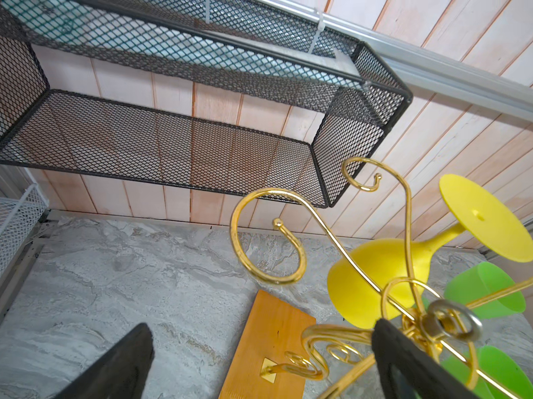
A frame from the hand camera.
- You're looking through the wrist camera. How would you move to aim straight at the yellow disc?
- The move is 15.3 cm to the right and 1.3 cm up.
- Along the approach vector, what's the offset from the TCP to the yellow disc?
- Approx. 7.7 cm.
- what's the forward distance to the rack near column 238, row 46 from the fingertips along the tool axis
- About 10.1 cm.
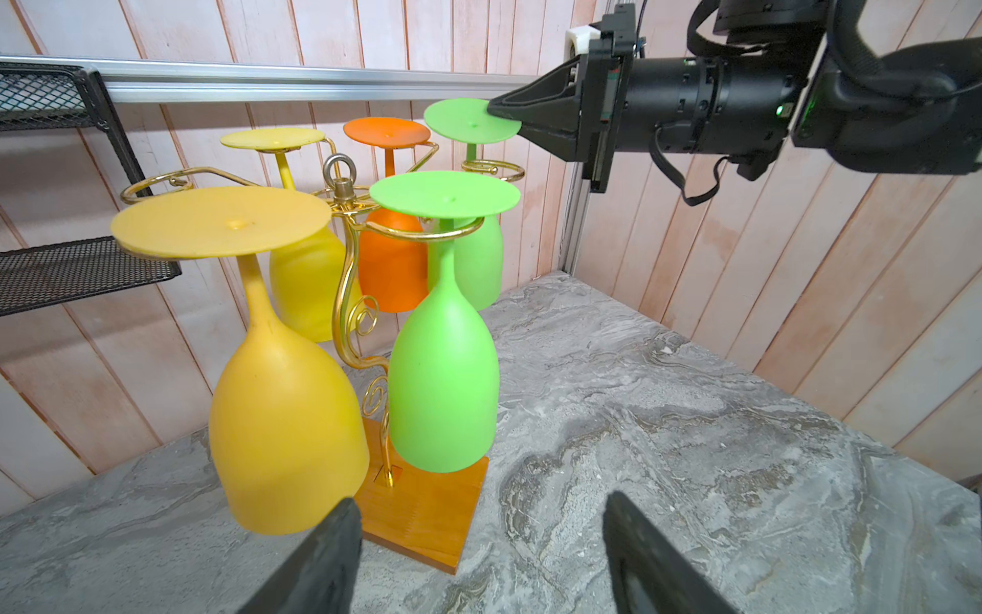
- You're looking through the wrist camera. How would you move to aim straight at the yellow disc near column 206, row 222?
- The move is 10.9 cm to the left and 5.7 cm up.
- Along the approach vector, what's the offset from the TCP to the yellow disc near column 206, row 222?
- Approx. 7.5 cm.
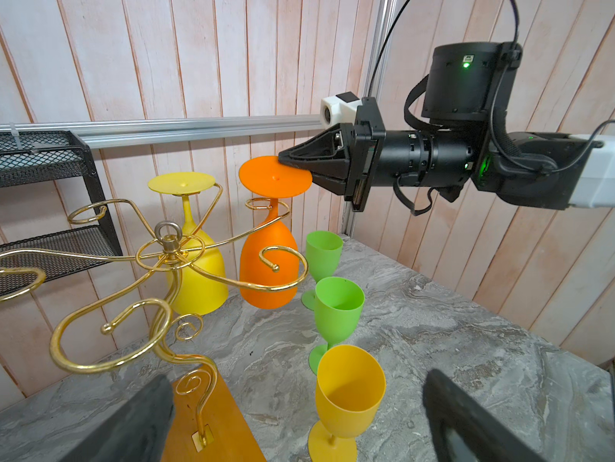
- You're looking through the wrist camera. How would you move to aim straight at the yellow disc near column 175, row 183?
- The move is 13.9 cm to the left and 0.5 cm up.
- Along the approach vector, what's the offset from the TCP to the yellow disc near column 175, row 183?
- Approx. 22.5 cm.
